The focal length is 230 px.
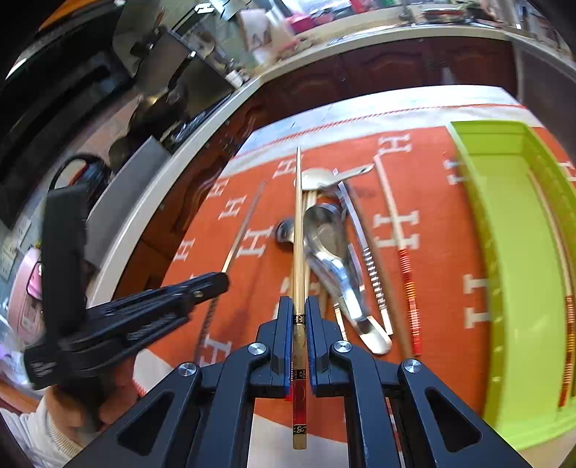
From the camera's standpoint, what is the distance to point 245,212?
1.145 feet

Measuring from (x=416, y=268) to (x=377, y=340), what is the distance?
69mm

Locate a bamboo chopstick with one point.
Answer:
(298, 232)

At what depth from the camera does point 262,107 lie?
0.84 metres

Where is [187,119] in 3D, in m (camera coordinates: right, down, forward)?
(-0.411, -0.474, 0.774)

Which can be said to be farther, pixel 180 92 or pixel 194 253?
pixel 180 92

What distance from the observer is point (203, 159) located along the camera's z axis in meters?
0.59

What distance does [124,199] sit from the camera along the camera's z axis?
43.6 cm

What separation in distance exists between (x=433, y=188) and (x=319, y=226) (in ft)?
0.43

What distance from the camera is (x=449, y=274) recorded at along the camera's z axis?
0.489 feet

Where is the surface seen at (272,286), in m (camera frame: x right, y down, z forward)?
(-0.017, 0.056, 0.236)

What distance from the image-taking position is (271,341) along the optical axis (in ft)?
0.28

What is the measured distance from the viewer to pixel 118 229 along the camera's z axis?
42.6cm

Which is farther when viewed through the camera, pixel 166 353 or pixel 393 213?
pixel 166 353

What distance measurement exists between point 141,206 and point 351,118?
47.2 centimetres

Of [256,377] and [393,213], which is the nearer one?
[256,377]

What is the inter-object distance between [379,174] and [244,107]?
69.5 cm

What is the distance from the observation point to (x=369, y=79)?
0.70 metres
